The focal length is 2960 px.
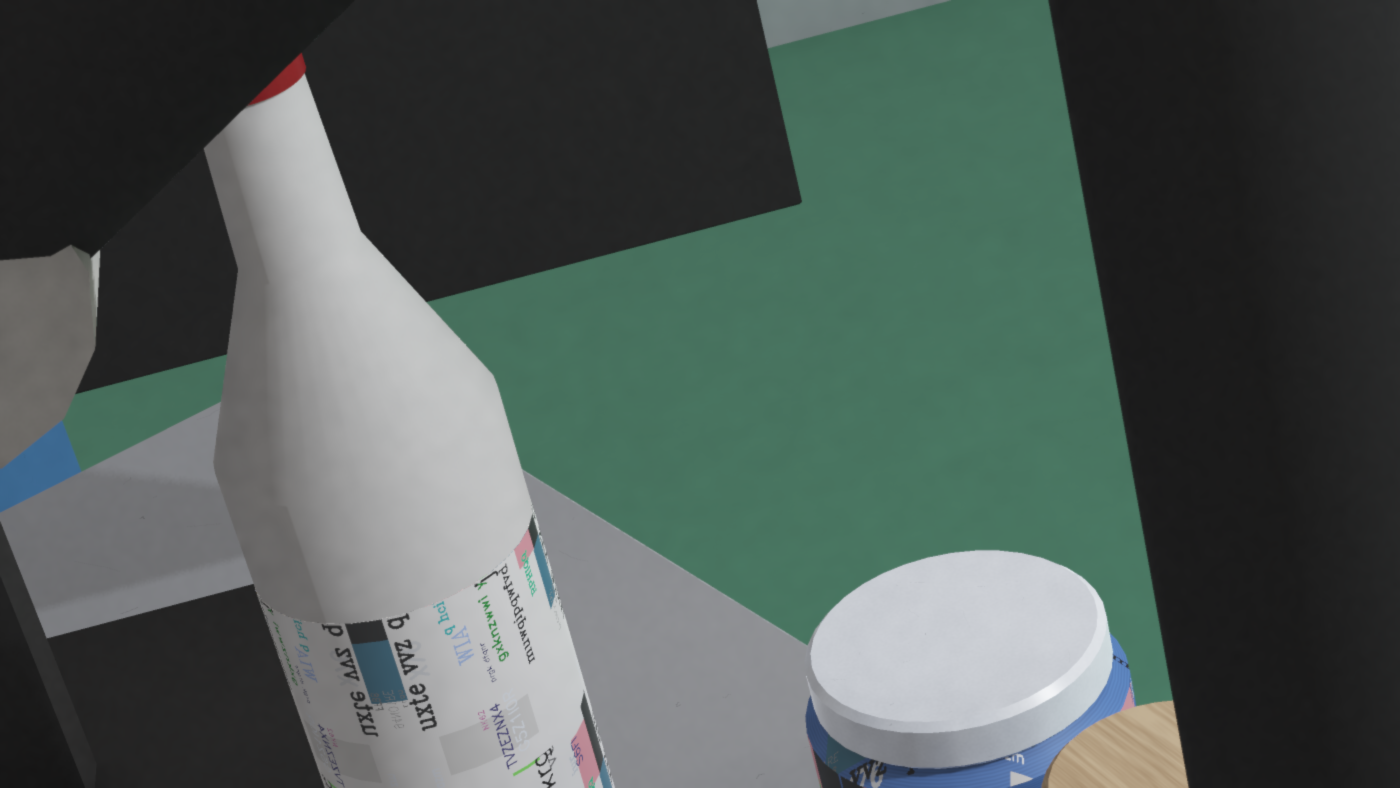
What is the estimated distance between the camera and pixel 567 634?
2.618 ft

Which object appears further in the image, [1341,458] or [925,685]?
[925,685]

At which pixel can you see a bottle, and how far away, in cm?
(381,494), 73.3 cm

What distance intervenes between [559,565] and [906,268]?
181.3 centimetres

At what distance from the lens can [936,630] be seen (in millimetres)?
777

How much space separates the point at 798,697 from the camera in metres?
0.94

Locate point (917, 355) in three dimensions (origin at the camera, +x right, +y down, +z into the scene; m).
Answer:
(0.197, -0.035, 2.679)

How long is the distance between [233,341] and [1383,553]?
376mm

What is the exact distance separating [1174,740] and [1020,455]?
1808 millimetres

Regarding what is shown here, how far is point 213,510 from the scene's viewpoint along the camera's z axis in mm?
1131

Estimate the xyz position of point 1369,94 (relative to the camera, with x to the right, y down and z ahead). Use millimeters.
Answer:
(92, -41, 405)

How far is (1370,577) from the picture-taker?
44.0 centimetres

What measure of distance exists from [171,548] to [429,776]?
1.197ft

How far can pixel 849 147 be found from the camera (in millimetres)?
3091

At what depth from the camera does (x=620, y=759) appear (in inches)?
36.76

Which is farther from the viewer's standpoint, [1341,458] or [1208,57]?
[1341,458]

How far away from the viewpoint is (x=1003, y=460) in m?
2.49

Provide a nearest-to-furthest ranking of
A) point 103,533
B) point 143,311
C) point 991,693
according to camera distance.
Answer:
point 991,693, point 143,311, point 103,533
